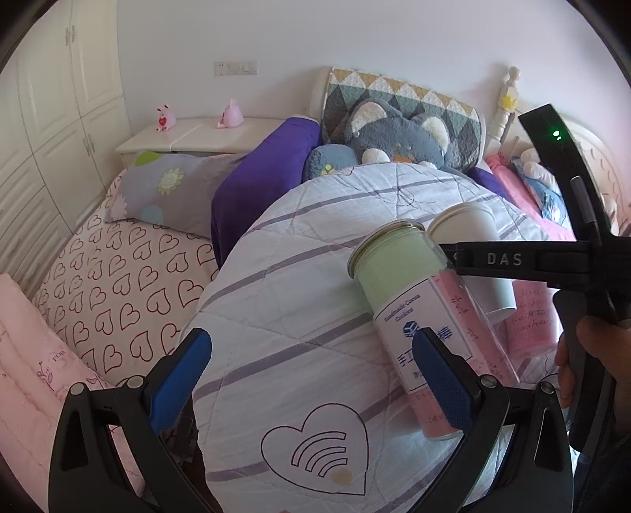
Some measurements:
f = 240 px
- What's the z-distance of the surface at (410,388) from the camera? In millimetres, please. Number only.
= 113
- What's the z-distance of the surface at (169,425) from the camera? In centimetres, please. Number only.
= 6.0
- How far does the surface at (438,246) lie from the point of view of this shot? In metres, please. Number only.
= 0.151
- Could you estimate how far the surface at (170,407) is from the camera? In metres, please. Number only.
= 0.064
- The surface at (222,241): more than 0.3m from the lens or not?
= yes
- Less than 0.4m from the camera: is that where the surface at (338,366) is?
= yes
